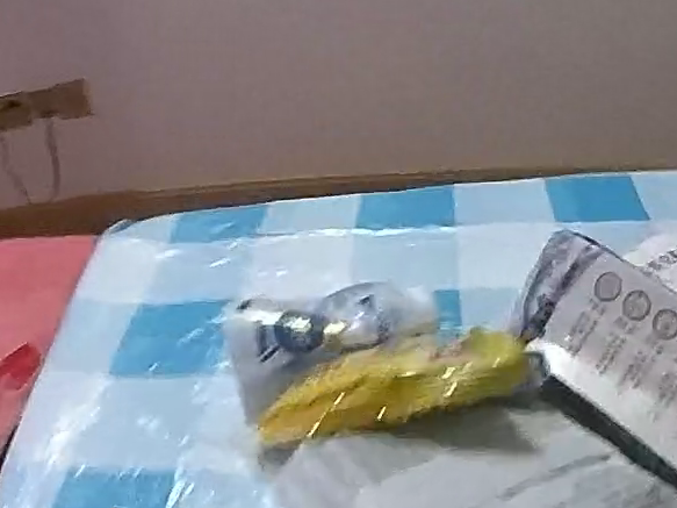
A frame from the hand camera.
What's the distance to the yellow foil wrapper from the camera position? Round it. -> 8 inches
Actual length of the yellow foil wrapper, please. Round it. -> 3 inches
